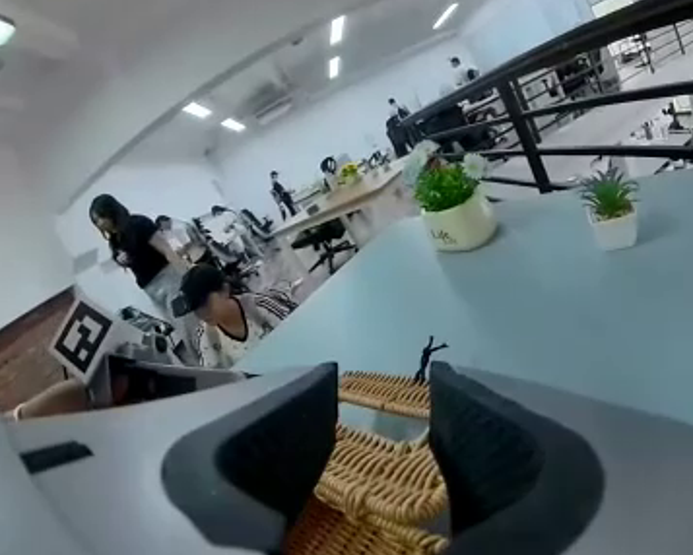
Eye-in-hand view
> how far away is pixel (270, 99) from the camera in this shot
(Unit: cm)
444.8 cm
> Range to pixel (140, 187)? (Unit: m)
3.928 m
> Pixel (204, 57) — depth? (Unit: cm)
190.9 cm
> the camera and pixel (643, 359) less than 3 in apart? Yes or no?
no
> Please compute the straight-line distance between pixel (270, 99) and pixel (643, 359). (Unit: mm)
5522 mm
